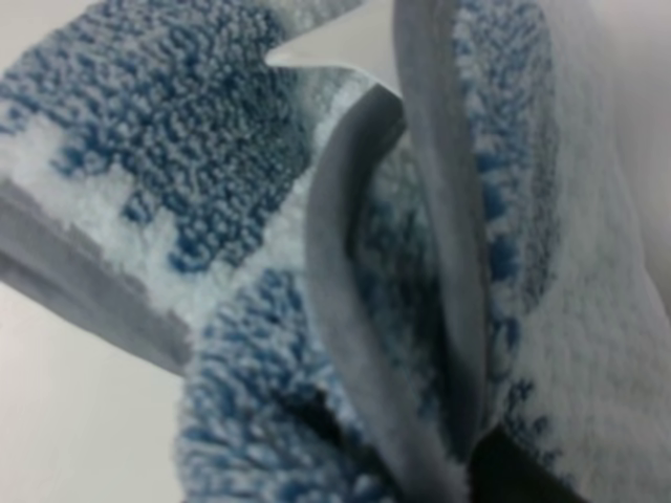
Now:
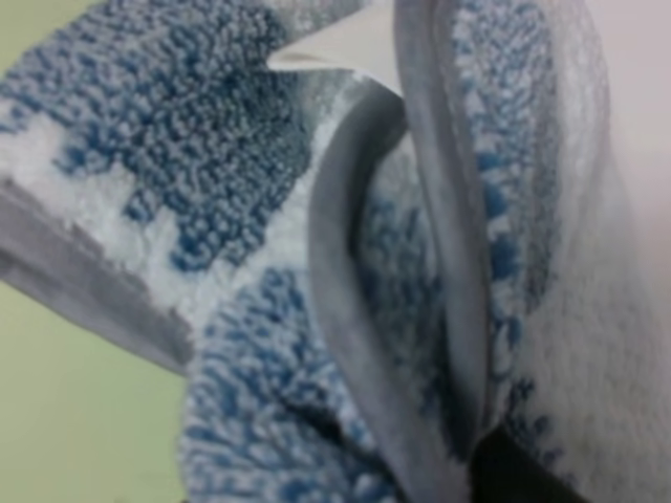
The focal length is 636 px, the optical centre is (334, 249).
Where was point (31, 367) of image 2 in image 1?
out of view
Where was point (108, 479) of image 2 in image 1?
out of view
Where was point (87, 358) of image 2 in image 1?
out of view
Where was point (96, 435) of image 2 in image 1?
out of view
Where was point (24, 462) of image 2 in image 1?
out of view
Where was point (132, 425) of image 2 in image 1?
out of view
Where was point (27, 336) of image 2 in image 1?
out of view
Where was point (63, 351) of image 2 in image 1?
out of view
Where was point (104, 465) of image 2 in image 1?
out of view
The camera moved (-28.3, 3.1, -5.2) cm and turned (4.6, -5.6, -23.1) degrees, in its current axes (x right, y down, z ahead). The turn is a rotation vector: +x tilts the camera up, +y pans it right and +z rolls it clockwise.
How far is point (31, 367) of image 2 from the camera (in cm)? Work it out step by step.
In image 1: out of view, so can't triangulate
Estimated depth: about 24.9 cm
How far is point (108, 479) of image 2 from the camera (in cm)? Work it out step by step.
In image 1: out of view, so can't triangulate
Estimated depth: about 25.1 cm
